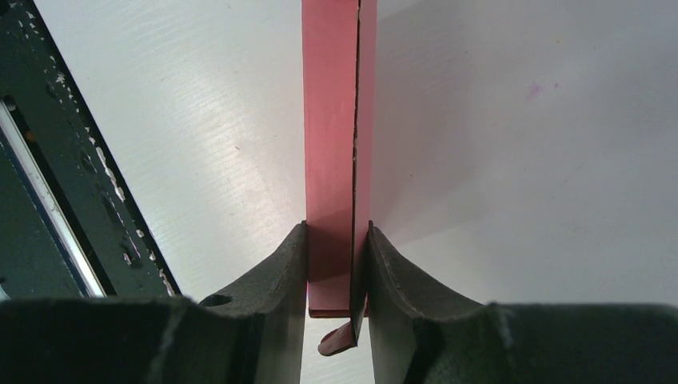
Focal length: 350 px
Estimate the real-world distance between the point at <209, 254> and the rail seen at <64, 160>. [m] 0.117 metres.
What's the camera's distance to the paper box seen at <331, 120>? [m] 0.130 metres.
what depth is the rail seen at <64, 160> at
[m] 0.231 metres.
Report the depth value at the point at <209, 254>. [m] 0.231 metres.
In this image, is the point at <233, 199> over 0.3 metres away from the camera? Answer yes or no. No.
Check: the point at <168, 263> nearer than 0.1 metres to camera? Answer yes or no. No.
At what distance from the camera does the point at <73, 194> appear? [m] 0.234 metres.
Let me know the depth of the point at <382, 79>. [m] 0.204 metres.
